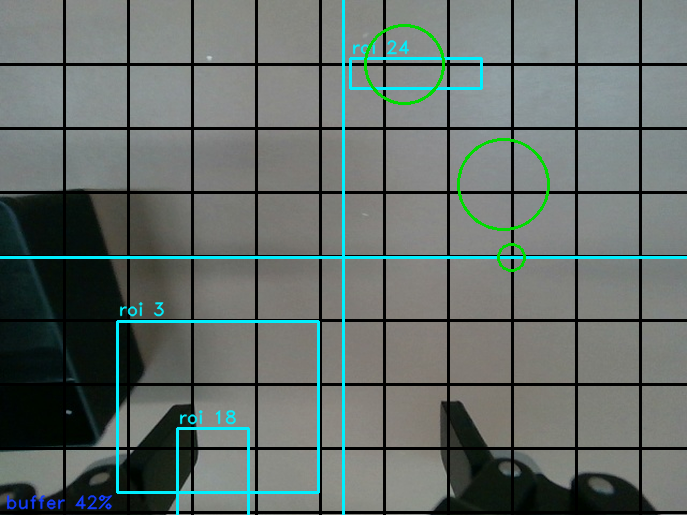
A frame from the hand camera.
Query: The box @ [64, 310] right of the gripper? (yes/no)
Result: no
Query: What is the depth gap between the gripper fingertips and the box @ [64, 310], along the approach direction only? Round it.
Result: about 0.20 meters
